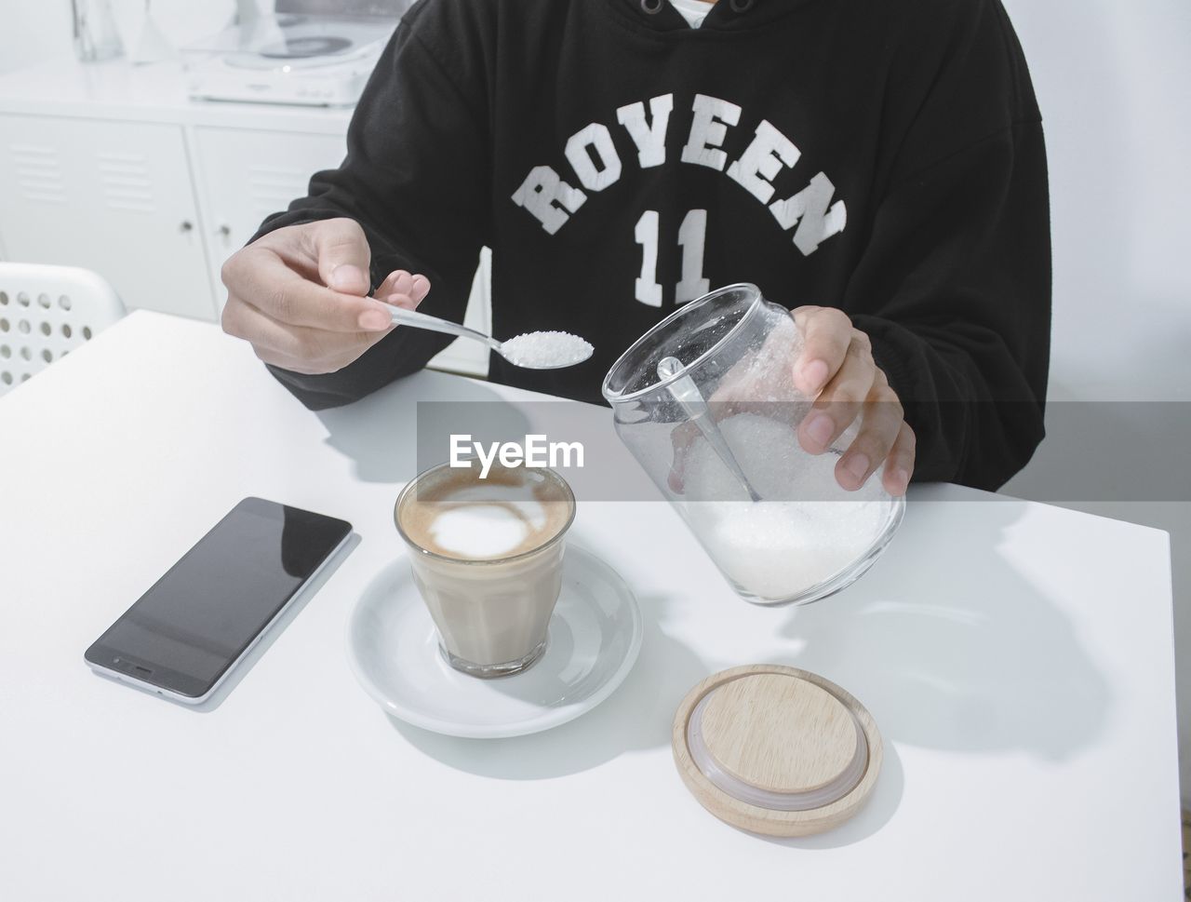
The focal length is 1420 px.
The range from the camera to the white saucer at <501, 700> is 0.66 meters.
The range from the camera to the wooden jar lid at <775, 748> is 0.63 meters.
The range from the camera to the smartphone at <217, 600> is 0.71 meters.
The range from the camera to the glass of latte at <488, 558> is 0.64 meters.
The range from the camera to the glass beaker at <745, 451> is 0.64 meters.
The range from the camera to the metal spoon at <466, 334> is 0.77 meters.
